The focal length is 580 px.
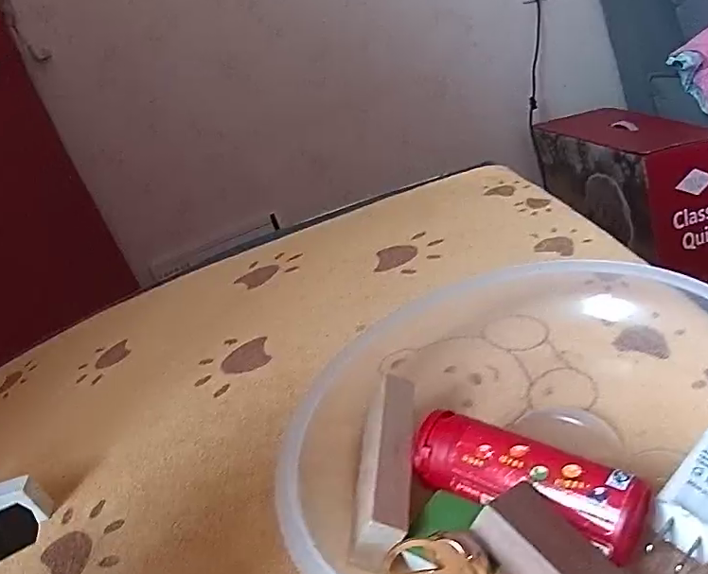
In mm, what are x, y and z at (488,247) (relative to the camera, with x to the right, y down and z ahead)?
(99, -32, 428)

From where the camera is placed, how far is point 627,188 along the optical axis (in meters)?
1.177

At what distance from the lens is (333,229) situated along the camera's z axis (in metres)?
0.560

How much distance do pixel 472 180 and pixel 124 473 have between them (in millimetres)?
423

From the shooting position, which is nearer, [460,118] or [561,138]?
[561,138]

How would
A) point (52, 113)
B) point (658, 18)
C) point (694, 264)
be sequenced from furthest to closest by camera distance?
1. point (52, 113)
2. point (658, 18)
3. point (694, 264)

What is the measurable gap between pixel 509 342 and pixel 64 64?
5.217 feet

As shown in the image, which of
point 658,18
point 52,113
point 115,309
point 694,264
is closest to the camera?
point 115,309

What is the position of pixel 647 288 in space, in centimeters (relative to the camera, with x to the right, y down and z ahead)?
(15.1, -0.6, 27.7)

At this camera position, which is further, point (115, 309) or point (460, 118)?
point (460, 118)

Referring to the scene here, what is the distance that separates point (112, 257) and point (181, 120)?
431 mm

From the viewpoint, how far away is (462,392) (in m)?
0.288

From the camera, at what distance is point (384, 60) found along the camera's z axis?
1526 millimetres

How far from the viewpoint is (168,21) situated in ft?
4.708

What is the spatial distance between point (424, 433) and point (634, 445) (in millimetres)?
93

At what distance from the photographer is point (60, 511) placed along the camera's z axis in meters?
0.311

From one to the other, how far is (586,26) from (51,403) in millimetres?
1658

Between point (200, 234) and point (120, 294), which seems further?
point (200, 234)

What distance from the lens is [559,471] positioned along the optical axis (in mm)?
181

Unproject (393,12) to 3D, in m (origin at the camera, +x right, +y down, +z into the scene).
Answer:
(0.107, -0.766, 1.479)

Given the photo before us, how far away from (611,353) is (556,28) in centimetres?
152.9

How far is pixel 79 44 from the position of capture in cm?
142.2

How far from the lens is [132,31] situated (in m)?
1.433
